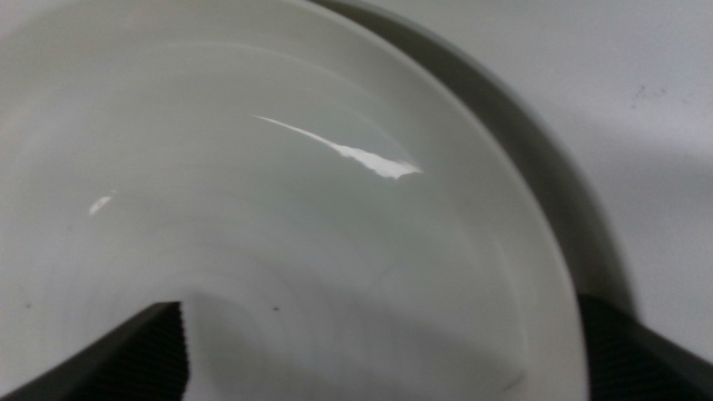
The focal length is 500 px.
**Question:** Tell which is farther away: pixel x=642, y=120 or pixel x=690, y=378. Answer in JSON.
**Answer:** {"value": "pixel x=642, y=120"}

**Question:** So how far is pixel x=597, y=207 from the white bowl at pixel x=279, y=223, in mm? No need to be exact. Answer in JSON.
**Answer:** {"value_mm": 79}

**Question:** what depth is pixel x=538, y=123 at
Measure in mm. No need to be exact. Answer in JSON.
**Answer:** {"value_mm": 121}

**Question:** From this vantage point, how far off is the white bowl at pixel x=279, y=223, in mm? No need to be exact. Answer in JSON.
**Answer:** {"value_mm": 134}

